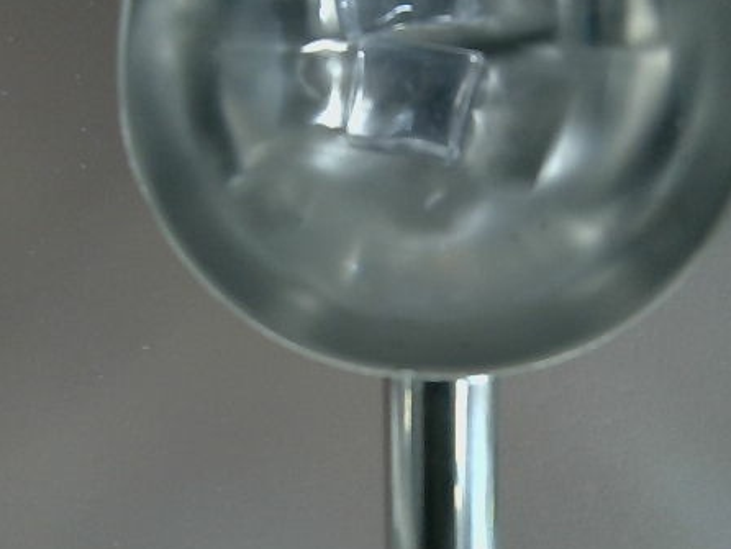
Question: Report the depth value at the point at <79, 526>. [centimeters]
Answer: Around 35.1 cm.

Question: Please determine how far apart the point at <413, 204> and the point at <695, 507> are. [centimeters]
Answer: Around 26.9 cm.

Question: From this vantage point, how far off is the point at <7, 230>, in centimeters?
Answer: Around 29.4 cm.

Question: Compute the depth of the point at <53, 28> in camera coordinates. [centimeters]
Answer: Around 26.5 cm.

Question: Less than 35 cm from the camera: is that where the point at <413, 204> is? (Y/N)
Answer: Y.

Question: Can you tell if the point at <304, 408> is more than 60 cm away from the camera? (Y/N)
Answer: N.

